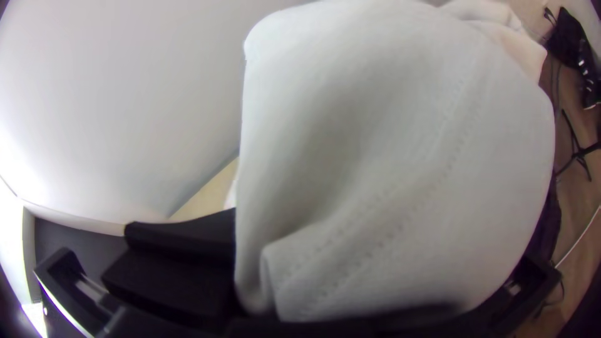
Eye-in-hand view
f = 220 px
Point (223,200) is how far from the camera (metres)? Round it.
Around 0.51 metres.
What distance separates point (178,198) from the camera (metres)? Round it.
Around 0.78 metres.
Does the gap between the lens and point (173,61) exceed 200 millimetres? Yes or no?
Yes.
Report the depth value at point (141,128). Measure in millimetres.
Around 405 millimetres.
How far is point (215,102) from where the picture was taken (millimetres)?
Around 418 millimetres.
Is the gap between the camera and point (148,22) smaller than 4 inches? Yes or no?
No.
